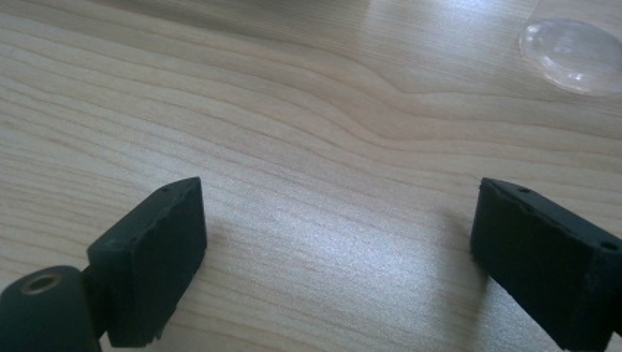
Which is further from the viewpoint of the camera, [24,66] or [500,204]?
[24,66]

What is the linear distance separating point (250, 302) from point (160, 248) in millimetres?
38

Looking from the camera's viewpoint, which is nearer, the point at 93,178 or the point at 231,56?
the point at 93,178

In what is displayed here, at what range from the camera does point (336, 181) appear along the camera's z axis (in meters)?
0.11

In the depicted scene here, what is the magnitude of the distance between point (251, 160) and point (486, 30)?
0.13 m

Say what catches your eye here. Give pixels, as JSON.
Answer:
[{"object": "small clear round lid", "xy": [572, 56]}]

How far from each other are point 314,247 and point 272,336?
0.093 feet

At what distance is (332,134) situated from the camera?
0.12 meters

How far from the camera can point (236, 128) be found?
123mm

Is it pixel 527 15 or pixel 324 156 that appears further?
pixel 527 15

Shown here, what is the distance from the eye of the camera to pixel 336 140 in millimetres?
120

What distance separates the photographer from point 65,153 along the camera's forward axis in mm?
118

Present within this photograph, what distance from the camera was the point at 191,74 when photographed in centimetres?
13.6

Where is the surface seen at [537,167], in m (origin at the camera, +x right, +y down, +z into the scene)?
(0.082, -0.003, 0.114)

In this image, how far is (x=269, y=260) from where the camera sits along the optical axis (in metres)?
0.10

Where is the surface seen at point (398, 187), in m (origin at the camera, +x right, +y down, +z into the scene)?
(0.030, 0.004, 0.111)

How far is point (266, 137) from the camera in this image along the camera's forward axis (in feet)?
0.40

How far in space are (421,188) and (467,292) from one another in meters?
0.04
